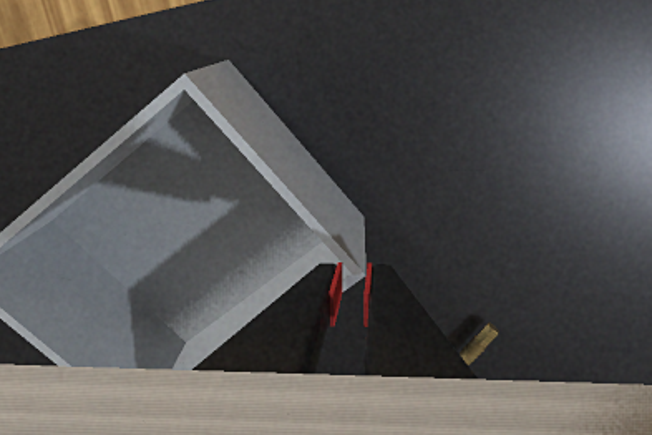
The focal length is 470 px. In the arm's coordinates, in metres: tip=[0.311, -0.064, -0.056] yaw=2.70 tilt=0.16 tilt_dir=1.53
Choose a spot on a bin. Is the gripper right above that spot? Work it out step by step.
Bin: at (170, 233)
Where the gripper would land: (355, 266)
Offset right in the picture ≈ -0.086 m
Offset up in the picture ≈ -0.011 m, ignoring height (the point only appears above the landing spot because of the viewpoint)
Picture right, in the arm's axes = (cos(yaw), sin(yaw)) = (cos(2.70), sin(2.70)) = (-0.904, 0.427)
Picture up, in the arm's axes = (-sin(yaw), cos(yaw)) = (-0.427, -0.904)
Move = offset right × picture right + offset up × picture up = -0.086 × (-0.904, 0.427) + (-0.011) × (-0.427, -0.904) = (0.082, -0.027) m
Goal = tip + move = (0.311, -0.064) + (0.082, -0.027) = (0.393, -0.091) m
Distance to move = √(0.082² + (-0.027)²) = 0.086 m
Lined up (within 0.02 m)? 0.086 ≥ 0.02, so no
